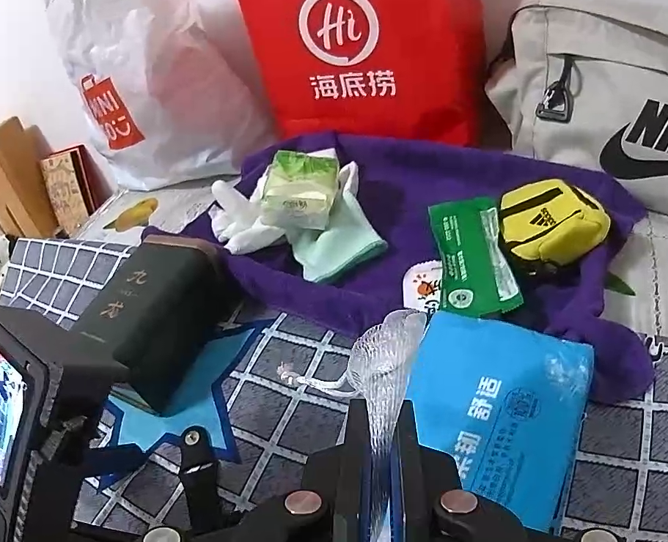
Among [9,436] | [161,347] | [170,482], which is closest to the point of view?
[9,436]

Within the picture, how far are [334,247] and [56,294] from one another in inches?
12.89

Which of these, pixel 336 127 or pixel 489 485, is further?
pixel 336 127

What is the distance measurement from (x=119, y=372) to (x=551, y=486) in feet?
0.557

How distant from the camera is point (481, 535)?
0.210 feet

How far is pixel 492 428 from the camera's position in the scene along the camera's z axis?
0.171m

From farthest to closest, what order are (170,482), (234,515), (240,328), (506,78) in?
(506,78)
(240,328)
(170,482)
(234,515)

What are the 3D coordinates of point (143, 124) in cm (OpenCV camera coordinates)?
(-21.8, -16.7, 46.1)

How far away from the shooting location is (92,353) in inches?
5.89

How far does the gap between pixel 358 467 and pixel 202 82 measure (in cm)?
48.0

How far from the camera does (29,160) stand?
0.843 metres

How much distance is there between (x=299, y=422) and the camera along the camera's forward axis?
0.865 feet

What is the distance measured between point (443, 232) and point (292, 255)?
12.3 centimetres

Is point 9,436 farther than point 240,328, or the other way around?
point 240,328

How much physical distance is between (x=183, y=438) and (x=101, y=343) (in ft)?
0.272

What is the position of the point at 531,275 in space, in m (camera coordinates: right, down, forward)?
(0.133, 0.002, 0.284)

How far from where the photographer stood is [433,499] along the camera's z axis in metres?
0.079

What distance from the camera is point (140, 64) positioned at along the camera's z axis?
0.412m

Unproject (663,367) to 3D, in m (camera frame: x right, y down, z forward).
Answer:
(0.197, 0.056, 0.214)

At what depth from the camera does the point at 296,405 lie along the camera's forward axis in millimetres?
274

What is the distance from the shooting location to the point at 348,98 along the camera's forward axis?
1.457ft

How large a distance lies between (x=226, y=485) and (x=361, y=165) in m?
0.334
